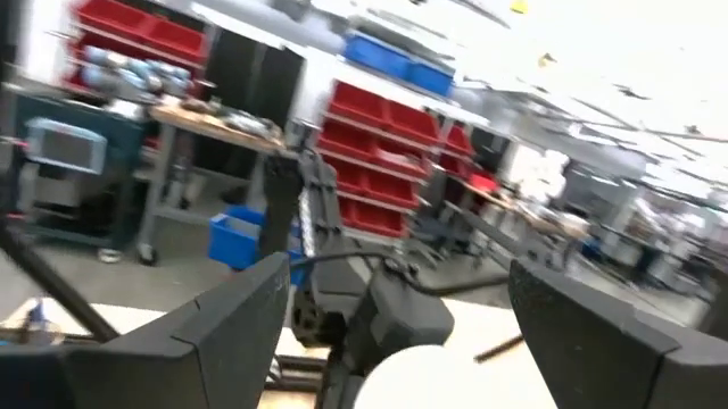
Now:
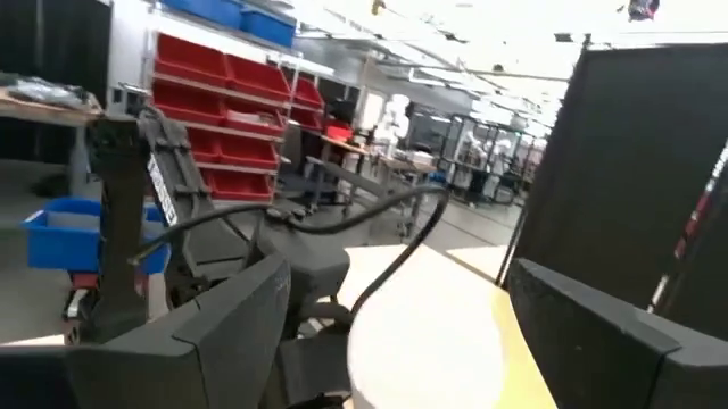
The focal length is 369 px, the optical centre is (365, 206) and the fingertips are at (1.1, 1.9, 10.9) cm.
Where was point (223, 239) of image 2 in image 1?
[346, 275]
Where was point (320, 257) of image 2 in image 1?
[423, 317]
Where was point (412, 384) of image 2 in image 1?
out of view
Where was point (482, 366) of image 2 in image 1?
out of view
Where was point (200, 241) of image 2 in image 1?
[326, 273]
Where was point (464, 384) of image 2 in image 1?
out of view
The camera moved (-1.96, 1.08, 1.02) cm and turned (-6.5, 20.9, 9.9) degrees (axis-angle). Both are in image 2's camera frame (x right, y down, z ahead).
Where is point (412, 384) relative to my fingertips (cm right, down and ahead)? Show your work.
Same point in image 1: out of view, so can't triangulate
Depth by eye ~ 12.4 cm
Right of the camera = (x - centre x) * depth / focal length = (412 - 365) * 12.4 / 369 = 1.6 cm
Down from the camera = (y - centre y) * depth / focal length = (384 - 206) * 12.4 / 369 = 6.0 cm
From the fingertips = (right, down, depth) - fingertips = (1.6, 6.0, 12.4) - (1.1, 1.9, 10.9) = (0.5, 4.1, 1.5) cm
Is that point where the fingertips would close? no
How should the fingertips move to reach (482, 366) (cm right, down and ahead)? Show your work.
Same point in image 1: out of view, so can't triangulate
Depth by eye ~ 12.5 cm
Right of the camera = (x - centre x) * depth / focal length = (482 - 365) * 12.5 / 369 = 4.0 cm
Down from the camera = (y - centre y) * depth / focal length = (366 - 206) * 12.5 / 369 = 5.4 cm
From the fingertips = (right, down, depth) - fingertips = (4.0, 5.4, 12.5) - (1.1, 1.9, 10.9) = (2.9, 3.5, 1.6) cm
Is that point where the fingertips would close? no
